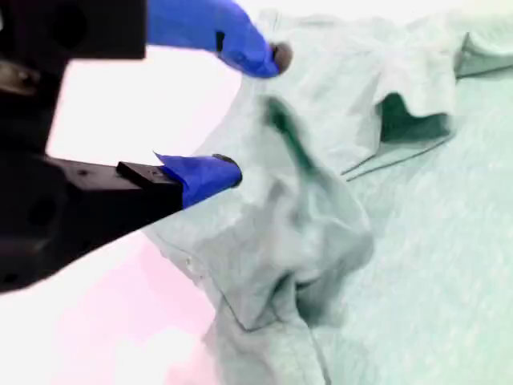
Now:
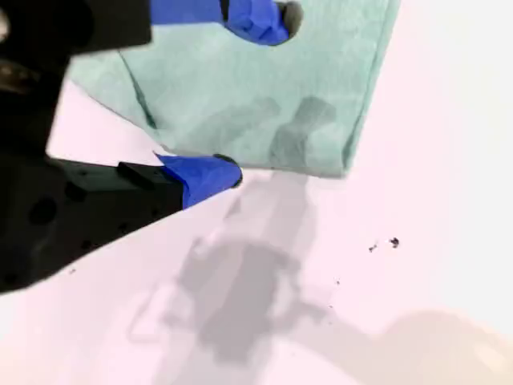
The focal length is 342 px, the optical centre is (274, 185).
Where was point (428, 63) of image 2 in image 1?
out of view
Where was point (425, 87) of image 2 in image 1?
out of view
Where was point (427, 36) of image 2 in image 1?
out of view
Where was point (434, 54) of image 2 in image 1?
out of view
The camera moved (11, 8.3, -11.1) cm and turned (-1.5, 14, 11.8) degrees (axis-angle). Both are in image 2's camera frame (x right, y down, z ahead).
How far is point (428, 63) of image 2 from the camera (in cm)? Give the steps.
Match in image 1: out of view, so can't triangulate
Depth ≈ 12.3 cm
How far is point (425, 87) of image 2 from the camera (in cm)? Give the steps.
Match in image 1: out of view, so can't triangulate
Depth ≈ 12.1 cm
